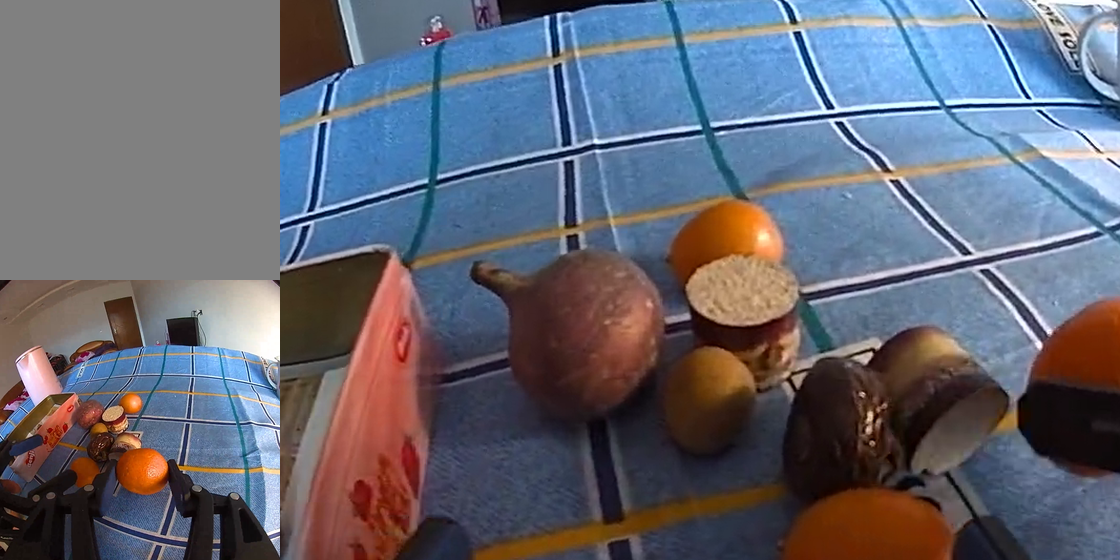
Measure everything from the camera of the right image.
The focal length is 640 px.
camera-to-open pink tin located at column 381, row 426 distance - 155 millimetres
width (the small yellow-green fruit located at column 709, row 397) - 26 millimetres
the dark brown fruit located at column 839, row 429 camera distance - 144 millimetres
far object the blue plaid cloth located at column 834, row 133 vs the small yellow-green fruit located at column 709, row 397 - The blue plaid cloth
